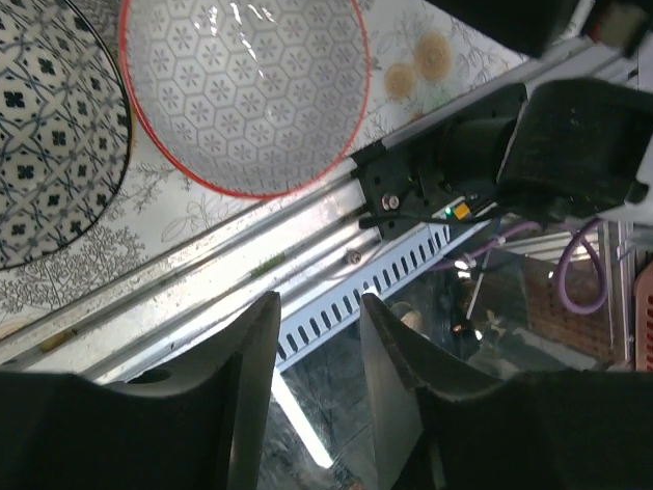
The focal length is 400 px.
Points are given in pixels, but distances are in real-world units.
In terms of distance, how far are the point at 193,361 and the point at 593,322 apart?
63.8 centimetres

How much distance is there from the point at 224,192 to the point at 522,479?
0.554 feet

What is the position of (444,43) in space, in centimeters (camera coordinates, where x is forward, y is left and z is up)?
(34.1, -10.0, 17.1)

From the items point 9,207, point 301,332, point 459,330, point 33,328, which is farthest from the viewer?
point 459,330

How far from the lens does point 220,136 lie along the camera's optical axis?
0.715ft

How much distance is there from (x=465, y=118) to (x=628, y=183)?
0.151 m

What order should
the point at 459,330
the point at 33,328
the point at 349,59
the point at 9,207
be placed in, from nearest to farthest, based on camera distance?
the point at 9,207
the point at 349,59
the point at 33,328
the point at 459,330

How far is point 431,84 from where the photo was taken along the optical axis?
342 mm

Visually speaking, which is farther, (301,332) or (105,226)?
(301,332)

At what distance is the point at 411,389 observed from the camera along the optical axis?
0.068 metres

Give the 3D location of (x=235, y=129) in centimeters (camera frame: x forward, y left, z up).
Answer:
(22.4, 5.1, 6.4)

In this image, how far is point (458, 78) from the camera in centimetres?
35.5

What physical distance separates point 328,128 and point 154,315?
0.550ft

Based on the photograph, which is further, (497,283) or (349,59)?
(497,283)

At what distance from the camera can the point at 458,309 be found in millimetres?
414

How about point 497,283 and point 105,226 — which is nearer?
point 105,226

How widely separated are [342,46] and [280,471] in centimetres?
33.2

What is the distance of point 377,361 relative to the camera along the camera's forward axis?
109mm

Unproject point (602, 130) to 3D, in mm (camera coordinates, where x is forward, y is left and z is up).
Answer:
(231, -160, 67)

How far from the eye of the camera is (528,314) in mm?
479

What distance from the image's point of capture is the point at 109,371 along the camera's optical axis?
0.261m

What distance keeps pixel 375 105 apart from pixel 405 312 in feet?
0.616

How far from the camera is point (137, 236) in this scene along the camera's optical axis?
25.4 centimetres
